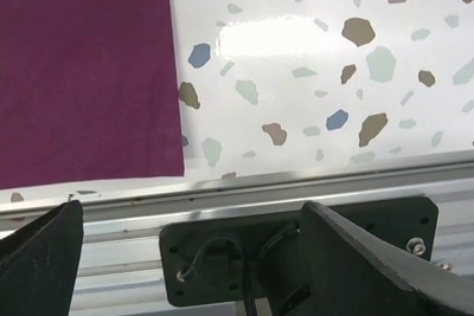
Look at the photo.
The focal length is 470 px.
[INFO] Euclidean distance to the metal rail located at (281, 204) from fingertips: 7.5 in
[INFO] end effector approach distance the black arm mount located at (234, 263): 3.0 in
[INFO] fingertip-to-black arm mount located at (234, 263) lateral offset: right by 1.1 in
